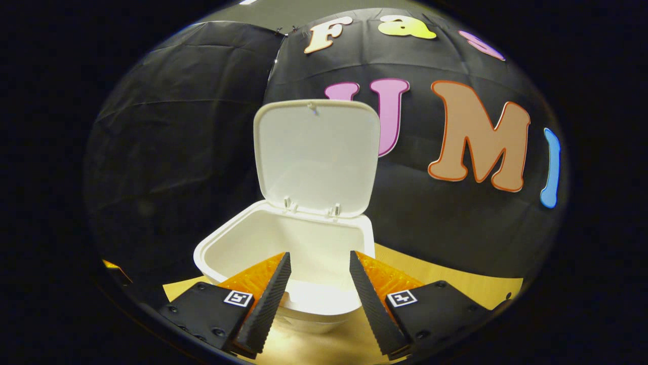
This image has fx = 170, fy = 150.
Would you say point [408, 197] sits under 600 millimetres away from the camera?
Yes
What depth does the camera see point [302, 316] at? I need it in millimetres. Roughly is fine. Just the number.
116
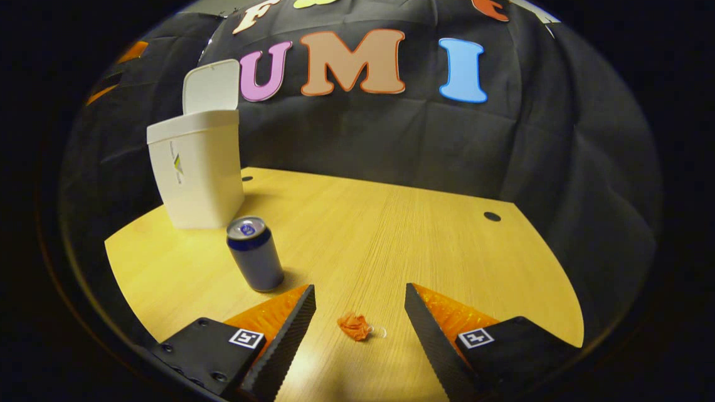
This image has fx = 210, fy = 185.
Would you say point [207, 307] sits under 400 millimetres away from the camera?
Yes
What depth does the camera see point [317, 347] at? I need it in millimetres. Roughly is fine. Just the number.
174
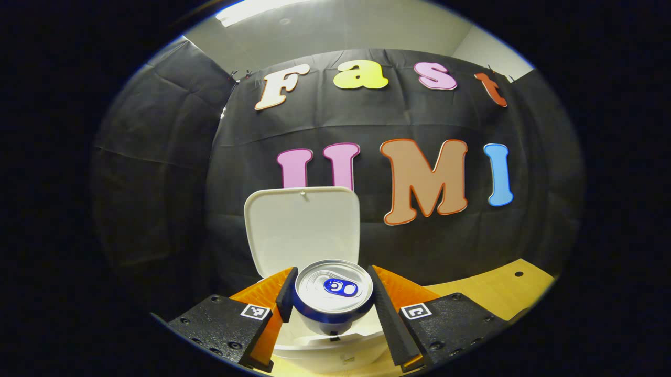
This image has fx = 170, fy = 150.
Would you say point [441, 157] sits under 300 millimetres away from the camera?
No
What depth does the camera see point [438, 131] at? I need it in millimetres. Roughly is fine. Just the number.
460
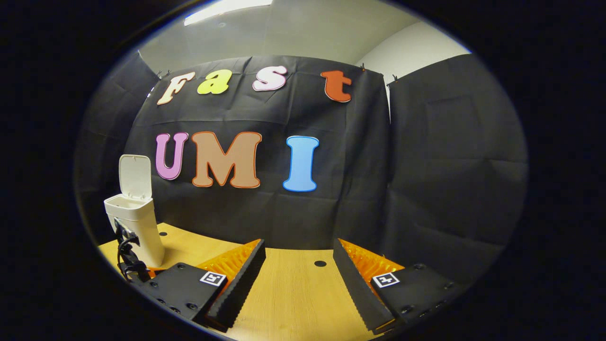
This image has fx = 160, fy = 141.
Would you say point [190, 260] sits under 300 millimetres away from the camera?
No
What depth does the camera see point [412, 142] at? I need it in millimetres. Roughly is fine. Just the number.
656
